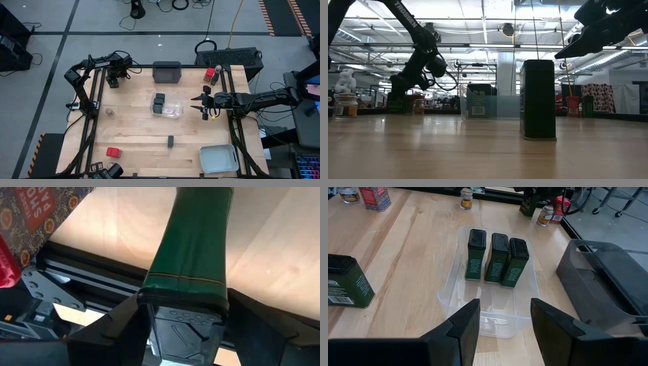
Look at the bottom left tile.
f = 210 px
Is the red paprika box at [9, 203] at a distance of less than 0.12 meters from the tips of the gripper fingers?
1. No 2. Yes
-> 2
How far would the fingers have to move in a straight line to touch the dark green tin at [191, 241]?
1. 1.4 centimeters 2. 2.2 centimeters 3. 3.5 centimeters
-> 3
